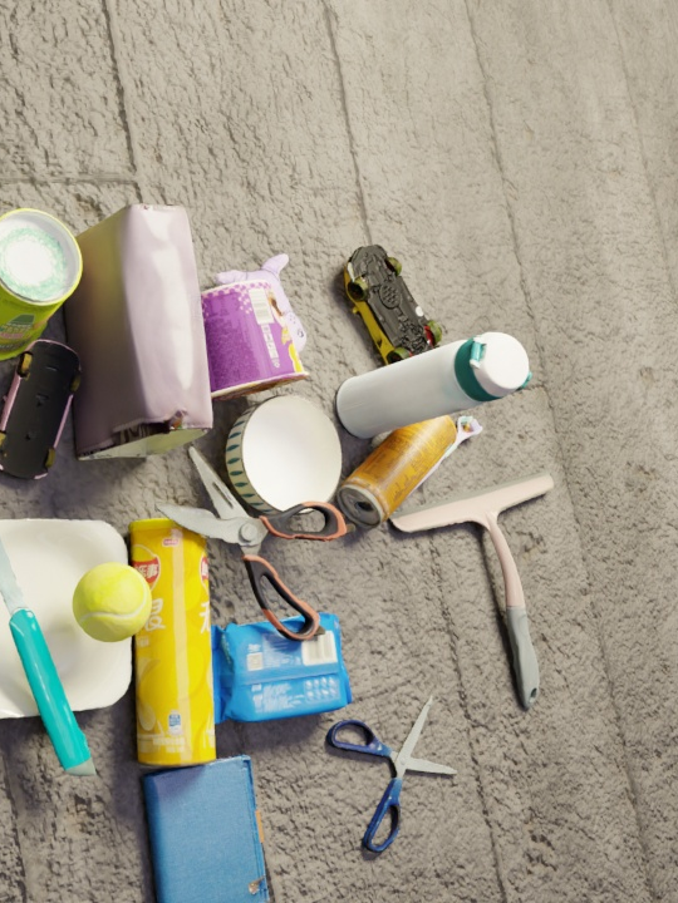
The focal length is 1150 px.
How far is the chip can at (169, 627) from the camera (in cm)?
101.5
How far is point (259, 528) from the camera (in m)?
1.030
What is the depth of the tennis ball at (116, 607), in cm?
95.5
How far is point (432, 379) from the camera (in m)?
1.089
